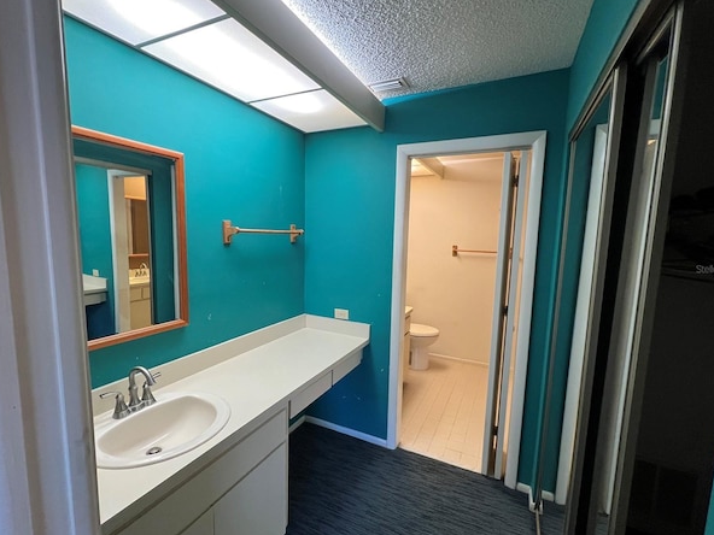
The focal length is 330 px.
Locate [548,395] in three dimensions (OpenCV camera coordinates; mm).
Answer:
(993, 668, 1701)

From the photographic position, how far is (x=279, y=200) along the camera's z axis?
223cm

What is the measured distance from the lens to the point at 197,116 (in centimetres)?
166

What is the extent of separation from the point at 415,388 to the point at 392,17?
3.01 m

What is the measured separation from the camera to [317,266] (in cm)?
250

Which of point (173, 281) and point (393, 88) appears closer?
point (173, 281)

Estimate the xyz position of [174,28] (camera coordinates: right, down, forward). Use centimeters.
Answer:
(-69, -91, 124)

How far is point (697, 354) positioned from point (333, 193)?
6.75 feet

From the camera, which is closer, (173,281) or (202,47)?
(202,47)

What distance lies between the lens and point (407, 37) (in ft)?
4.68

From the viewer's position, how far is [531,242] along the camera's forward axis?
6.02 feet

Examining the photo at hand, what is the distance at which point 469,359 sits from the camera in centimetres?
395

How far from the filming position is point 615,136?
944mm

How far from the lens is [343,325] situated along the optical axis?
2.42 meters

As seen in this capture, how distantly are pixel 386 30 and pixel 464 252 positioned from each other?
284cm

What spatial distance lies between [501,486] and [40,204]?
2.52m

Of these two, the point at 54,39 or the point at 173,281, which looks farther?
the point at 173,281

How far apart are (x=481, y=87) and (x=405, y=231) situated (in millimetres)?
935

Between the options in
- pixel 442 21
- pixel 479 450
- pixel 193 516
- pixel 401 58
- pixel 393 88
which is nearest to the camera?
pixel 193 516

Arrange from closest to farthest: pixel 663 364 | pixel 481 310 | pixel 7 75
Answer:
pixel 7 75, pixel 663 364, pixel 481 310

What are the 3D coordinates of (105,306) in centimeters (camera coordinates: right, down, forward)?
(-103, 16, 134)

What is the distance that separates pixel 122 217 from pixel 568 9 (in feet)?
6.45

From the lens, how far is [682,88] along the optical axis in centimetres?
63
